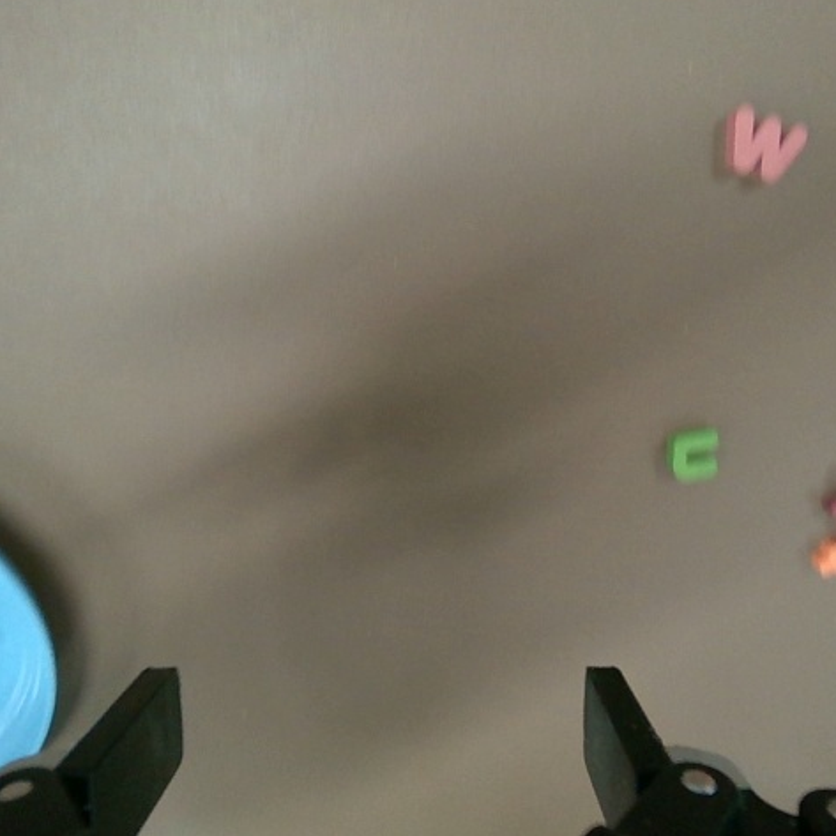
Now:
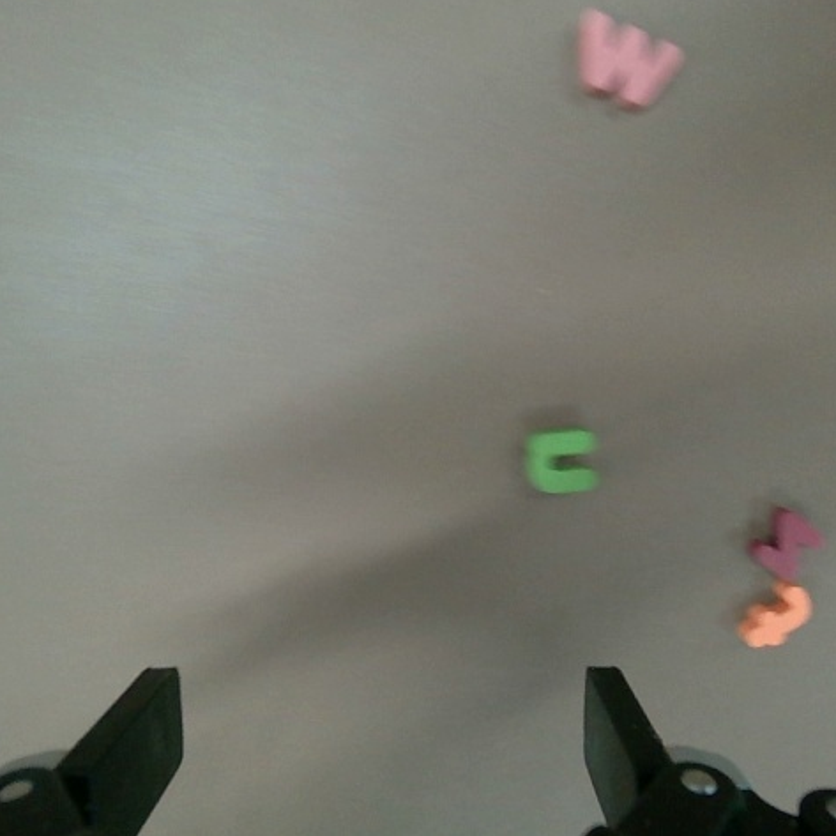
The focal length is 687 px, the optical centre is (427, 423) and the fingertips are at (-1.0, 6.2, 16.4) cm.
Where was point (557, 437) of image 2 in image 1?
[692, 437]
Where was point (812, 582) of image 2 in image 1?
out of view
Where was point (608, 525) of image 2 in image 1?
[723, 498]
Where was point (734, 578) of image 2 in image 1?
[811, 527]
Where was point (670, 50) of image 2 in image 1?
[797, 130]
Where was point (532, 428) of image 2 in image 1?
[672, 431]
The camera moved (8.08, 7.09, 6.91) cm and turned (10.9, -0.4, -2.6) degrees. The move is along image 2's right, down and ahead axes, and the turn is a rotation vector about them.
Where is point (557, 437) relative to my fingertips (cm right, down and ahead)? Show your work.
Match in image 1: (692, 437)
Lens distortion: small
Without the rotation = (692, 437) rotated by (-10.9, 0.4, 2.6) degrees = (700, 583)
Disparity in y = 583 - 437 = 146 px
Pixels from centre = 583 - 423 = 160 px
Depth = (focal length * move down - pixels from centre * move ahead) / disparity = (687 * 7.09 - 160 * 6.91) / 146 = (4870.83 - 1105.6) / 146 = 3765.23 / 146 = 25.8 cm
Right of the camera = (x - centre x) * depth / focal length = (557 - 427) * 25.8 / 687 = 4.9 cm
Down from the camera = (y - centre y) * depth / focal length = (437 - 423) * 25.8 / 687 = 0.5 cm
From the fingertips = (right, down, depth) - fingertips = (4.9, 0.5, 25.8) - (-1.0, 6.2, 16.4) = (5.9, -5.7, 9.4) cm
Would the fingertips close on that exact spot? no
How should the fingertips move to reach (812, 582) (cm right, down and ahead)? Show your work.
Match in image 1: out of view, so can't triangulate
Depth: about 28.7 cm
Right of the camera = (x - centre x) * depth / focal length = (812 - 427) * 28.7 / 687 = 16.1 cm
Down from the camera = (y - centre y) * depth / focal length = (582 - 423) * 28.7 / 687 = 6.6 cm
From the fingertips = (right, down, depth) - fingertips = (16.1, 6.6, 28.7) - (-1.0, 6.2, 16.4) = (17.1, 0.4, 12.3) cm
Would the fingertips close on that exact spot? no
